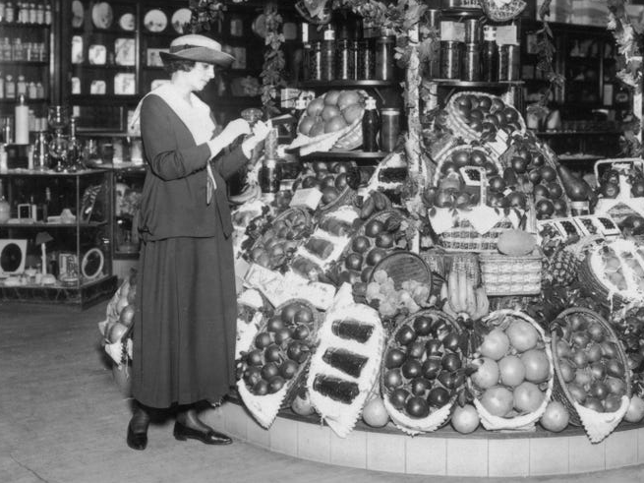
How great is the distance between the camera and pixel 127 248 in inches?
397

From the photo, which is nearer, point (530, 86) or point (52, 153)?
point (52, 153)

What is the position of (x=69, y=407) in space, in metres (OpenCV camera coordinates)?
(-1.32, 0.87, 5.64)

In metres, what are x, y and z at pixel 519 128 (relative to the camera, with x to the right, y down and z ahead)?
(1.15, -0.66, 6.09)

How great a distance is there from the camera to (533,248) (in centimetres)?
496

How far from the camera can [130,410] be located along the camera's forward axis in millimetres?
5596

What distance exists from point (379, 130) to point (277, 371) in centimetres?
174

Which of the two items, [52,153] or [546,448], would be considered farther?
[52,153]

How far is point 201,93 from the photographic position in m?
10.9

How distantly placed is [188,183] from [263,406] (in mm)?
1048

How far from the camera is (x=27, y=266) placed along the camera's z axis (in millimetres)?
9001

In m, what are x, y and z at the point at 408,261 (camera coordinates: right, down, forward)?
(0.40, 0.09, 4.90)

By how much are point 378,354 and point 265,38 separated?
3.65m

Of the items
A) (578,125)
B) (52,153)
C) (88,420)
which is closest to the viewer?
(88,420)

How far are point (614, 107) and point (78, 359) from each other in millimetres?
8949

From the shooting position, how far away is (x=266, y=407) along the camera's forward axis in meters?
4.75

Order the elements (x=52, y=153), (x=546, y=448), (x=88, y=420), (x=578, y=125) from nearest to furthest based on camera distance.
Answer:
(x=546, y=448) → (x=88, y=420) → (x=52, y=153) → (x=578, y=125)

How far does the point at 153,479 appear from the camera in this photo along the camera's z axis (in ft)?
14.6

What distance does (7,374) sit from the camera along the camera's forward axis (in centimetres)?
639

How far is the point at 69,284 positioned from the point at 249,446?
4.14 metres

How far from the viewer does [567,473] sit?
446cm

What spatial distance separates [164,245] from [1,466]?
1.19m

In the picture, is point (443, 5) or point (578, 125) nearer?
point (443, 5)
